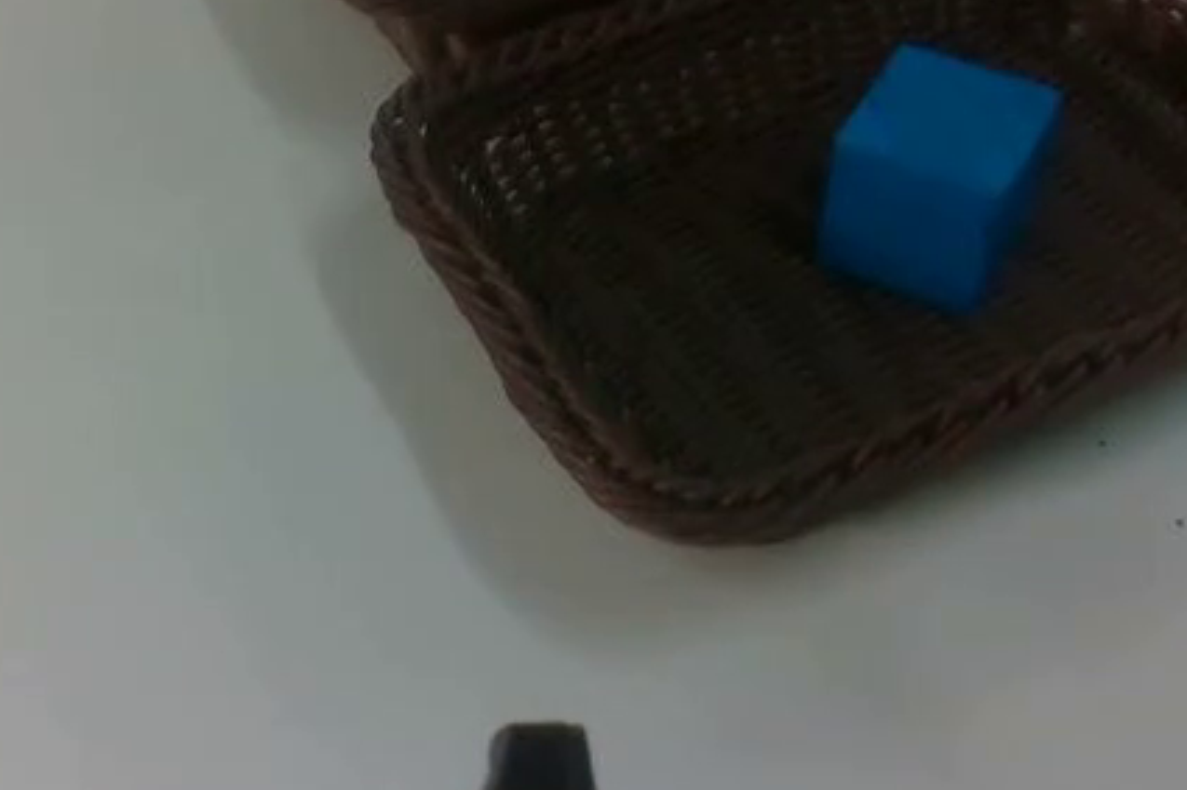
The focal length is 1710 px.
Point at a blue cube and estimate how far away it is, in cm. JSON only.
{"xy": [942, 143], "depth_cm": 48.0}
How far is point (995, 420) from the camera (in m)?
0.418
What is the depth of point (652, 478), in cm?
41.1
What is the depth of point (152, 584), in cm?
47.8
